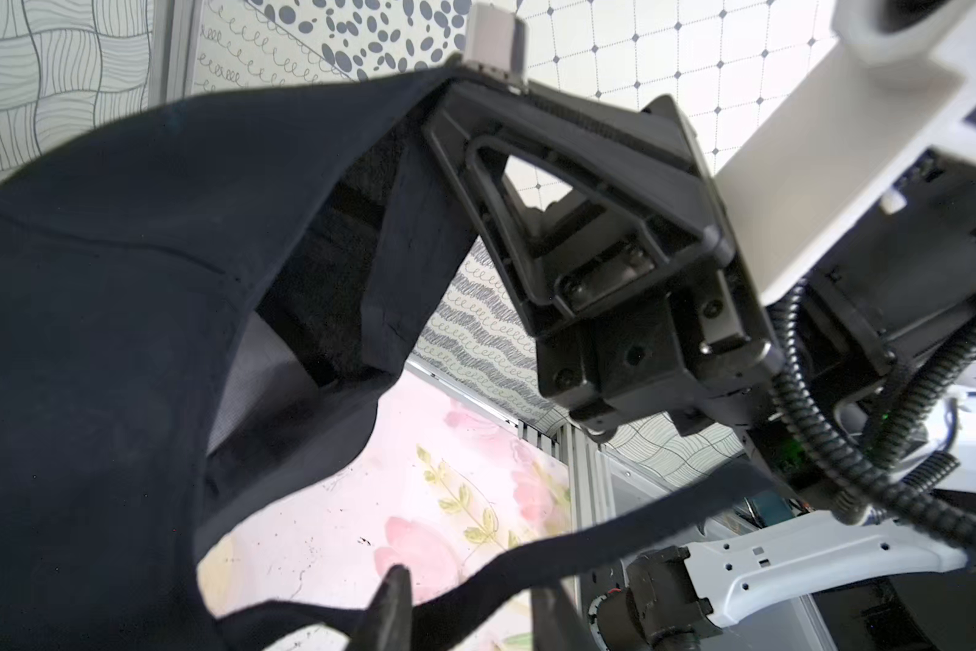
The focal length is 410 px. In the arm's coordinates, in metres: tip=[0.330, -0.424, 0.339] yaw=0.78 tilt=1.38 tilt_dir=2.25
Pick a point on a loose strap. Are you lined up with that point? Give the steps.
Loose strap: at (589, 536)
Spot straight below the gripper: (471, 587)
Error right in the picture ≈ 0.015 m
Error up in the picture ≈ 0.004 m
Picture right, in the arm's axes = (cos(yaw), sin(yaw)) = (cos(0.78), sin(0.78)) = (0.711, 0.703)
Picture up, in the arm's axes = (-sin(yaw), cos(yaw)) = (-0.703, 0.711)
Move = error right × picture right + error up × picture up = 0.015 × (0.711, 0.703) + 0.004 × (-0.703, 0.711) = (0.008, 0.013) m
Goal = tip + move = (0.330, -0.424) + (0.008, 0.013) = (0.338, -0.411) m
Distance to move = √(0.008² + 0.013²) = 0.015 m
Lined up (within 0.02 m)? 0.015 < 0.02, so yes
